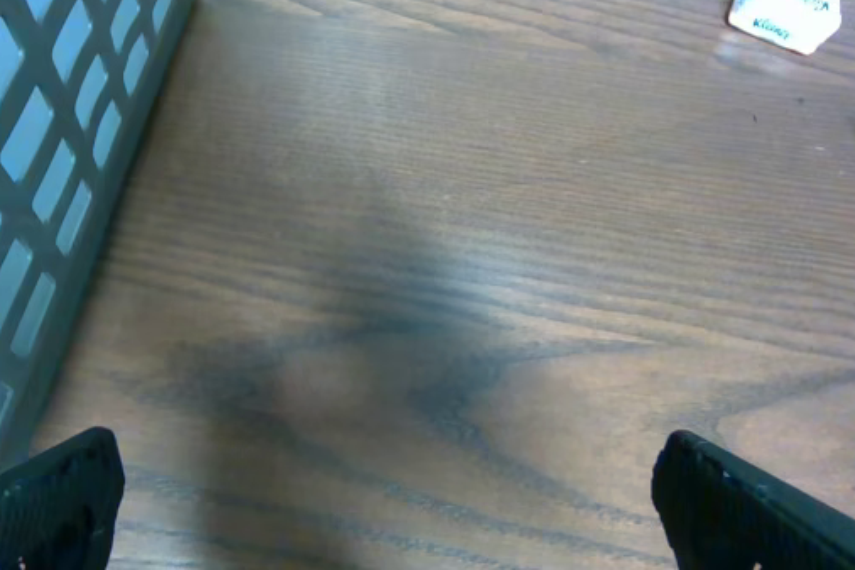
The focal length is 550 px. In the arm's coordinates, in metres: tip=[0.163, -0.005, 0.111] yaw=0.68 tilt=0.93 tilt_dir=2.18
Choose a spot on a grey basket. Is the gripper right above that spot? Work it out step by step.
Grey basket: pixel (5, 53)
Spot straight below the gripper: (346, 506)
Gap right in the image ≈ -0.100 m
Gap up in the image ≈ 0.102 m
Image right, in the arm's axes = (cos(yaw), sin(yaw)) = (cos(0.68), sin(0.68)) = (0.778, 0.629)
Image up, in the arm's axes = (-sin(yaw), cos(yaw)) = (-0.629, 0.778)
Move = gap right × image right + gap up × image up = -0.100 × (0.778, 0.629) + 0.102 × (-0.629, 0.778) = (-0.142, 0.016) m
Goal = tip + move = (0.163, -0.005) + (-0.142, 0.016) = (0.021, 0.011) m
Distance to move = √((-0.142)² + 0.016²) = 0.143 m
Lined up (within 0.02 m)? 0.143 ≥ 0.02, so no
